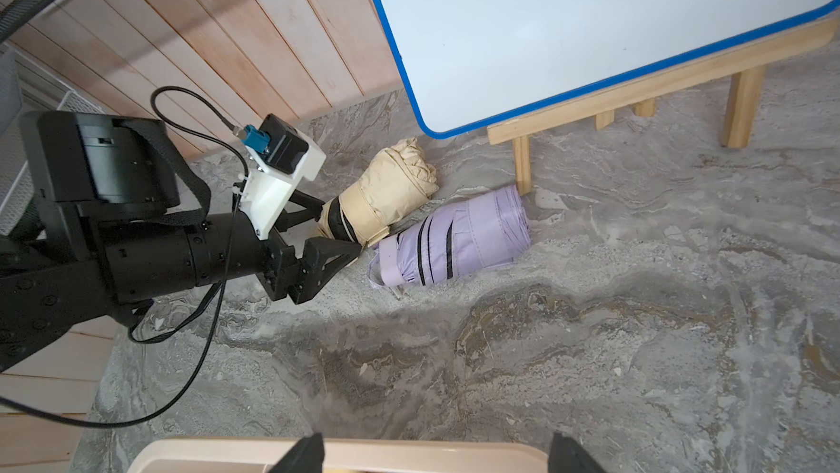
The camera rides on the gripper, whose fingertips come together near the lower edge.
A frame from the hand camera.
finger-to-easel at pixel (521, 160) gap (centimeters) = 27.6
finger-to-lilac umbrella at pixel (459, 237) gap (centimeters) = 22.8
